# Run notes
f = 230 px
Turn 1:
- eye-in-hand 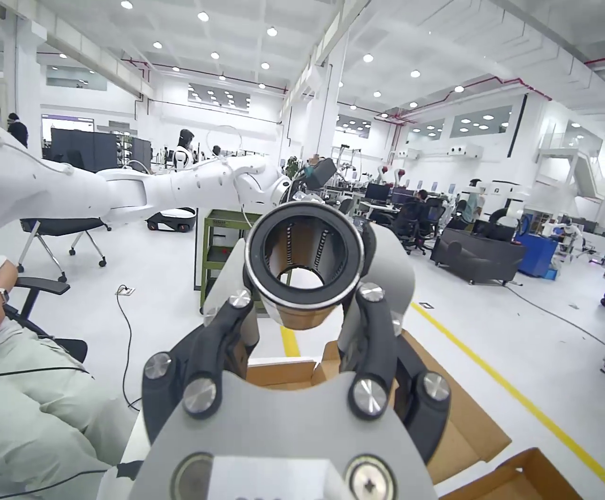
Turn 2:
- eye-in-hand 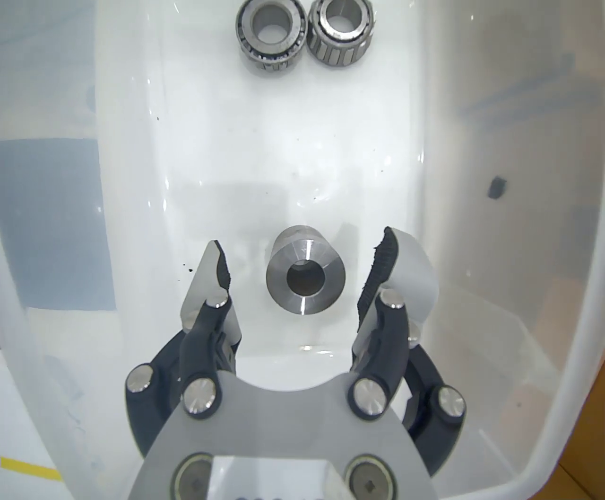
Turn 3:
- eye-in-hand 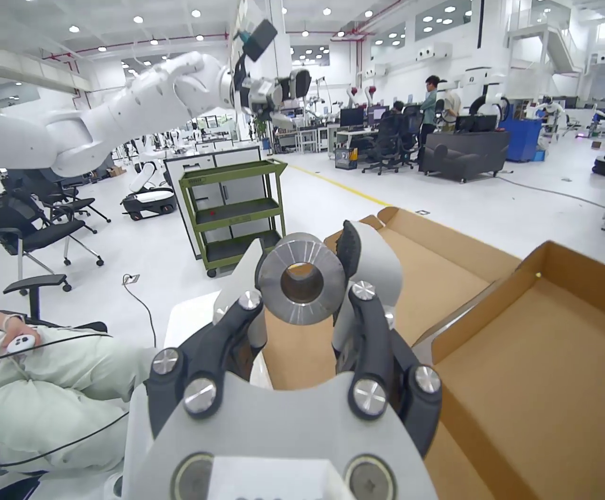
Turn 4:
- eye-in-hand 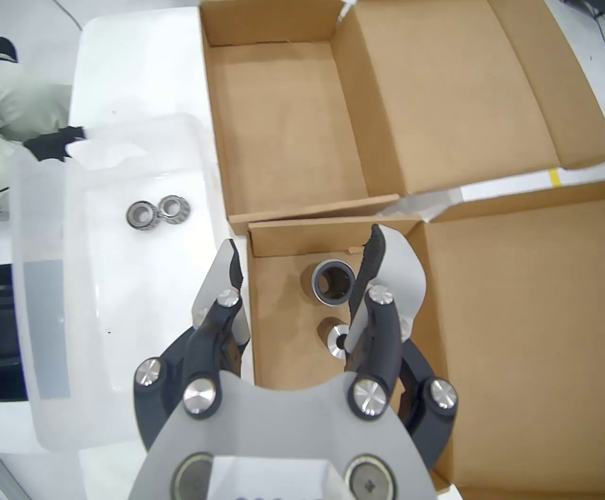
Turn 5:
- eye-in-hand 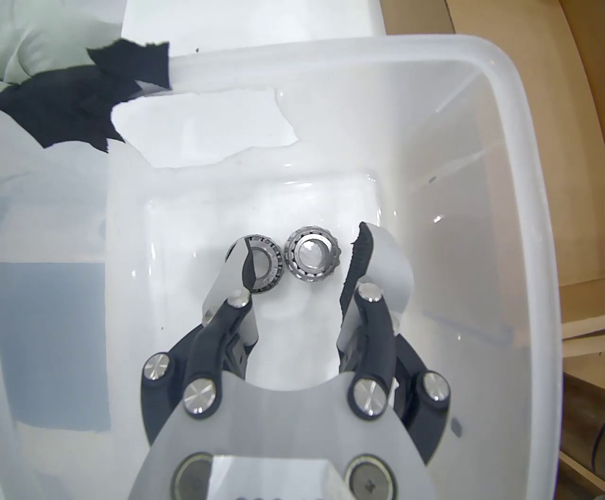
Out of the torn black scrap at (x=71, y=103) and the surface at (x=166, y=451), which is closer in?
the surface at (x=166, y=451)
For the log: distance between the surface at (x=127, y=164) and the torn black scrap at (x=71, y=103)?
0.10 m
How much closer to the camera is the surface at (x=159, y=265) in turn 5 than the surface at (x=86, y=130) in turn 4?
0.05 m
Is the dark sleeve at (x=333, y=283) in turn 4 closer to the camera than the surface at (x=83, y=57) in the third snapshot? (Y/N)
Y
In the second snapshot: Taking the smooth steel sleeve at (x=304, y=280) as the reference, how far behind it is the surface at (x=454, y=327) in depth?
0.02 m
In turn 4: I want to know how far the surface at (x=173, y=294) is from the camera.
0.29 m
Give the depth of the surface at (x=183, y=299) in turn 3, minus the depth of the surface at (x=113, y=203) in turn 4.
1.27 m
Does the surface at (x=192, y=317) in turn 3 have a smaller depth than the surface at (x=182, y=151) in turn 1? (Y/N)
Y
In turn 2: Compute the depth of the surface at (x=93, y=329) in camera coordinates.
0.17 m
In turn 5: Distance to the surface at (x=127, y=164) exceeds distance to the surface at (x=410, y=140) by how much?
0.04 m
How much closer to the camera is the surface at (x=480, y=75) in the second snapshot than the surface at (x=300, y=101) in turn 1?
5.67 m
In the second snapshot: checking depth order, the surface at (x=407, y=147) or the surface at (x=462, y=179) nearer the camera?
the surface at (x=462, y=179)
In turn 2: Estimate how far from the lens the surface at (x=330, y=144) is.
0.14 m
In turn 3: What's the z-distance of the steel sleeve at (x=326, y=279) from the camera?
0.11 m
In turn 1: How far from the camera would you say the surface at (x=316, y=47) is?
4.29 m
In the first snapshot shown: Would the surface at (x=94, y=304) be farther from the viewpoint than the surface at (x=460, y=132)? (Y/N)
N
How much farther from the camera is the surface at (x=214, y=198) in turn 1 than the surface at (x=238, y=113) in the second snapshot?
0.38 m
